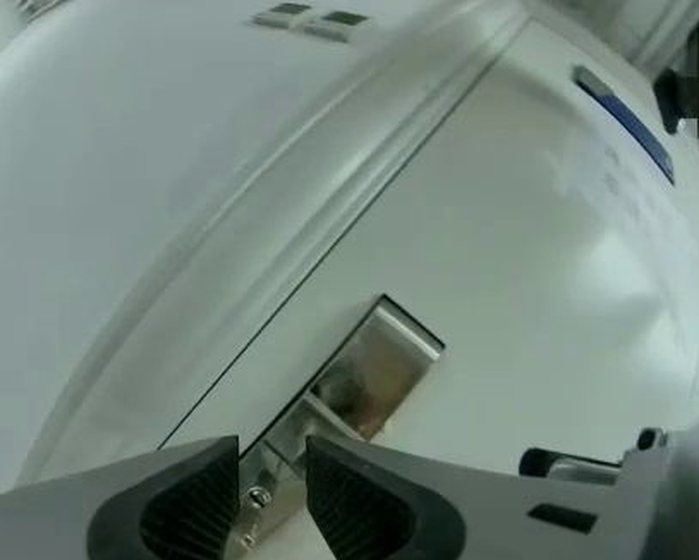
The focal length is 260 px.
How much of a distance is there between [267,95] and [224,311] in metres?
0.27

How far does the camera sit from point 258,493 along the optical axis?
155 mm

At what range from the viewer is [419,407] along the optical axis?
204mm

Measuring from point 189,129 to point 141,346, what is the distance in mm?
262

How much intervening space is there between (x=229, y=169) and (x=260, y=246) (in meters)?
0.10

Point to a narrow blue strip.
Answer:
(634,129)

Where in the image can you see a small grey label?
(311, 19)

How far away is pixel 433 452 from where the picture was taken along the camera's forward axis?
0.19m

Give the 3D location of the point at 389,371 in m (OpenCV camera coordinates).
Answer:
(0.033, 0.070, 0.198)

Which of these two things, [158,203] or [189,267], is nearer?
[189,267]

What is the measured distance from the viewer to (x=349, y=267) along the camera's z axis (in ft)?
0.75

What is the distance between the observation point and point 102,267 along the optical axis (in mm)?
196

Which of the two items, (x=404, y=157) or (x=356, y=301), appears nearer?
(x=356, y=301)

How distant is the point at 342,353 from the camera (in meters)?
0.20

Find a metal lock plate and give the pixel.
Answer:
(370, 375)

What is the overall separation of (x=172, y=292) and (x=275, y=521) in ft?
0.71

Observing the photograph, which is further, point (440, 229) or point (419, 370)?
point (440, 229)

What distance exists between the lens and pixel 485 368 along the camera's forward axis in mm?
218

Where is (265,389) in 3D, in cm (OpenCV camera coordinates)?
(-6.5, 8.8, 18.9)

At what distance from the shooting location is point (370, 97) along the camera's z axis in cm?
26.2
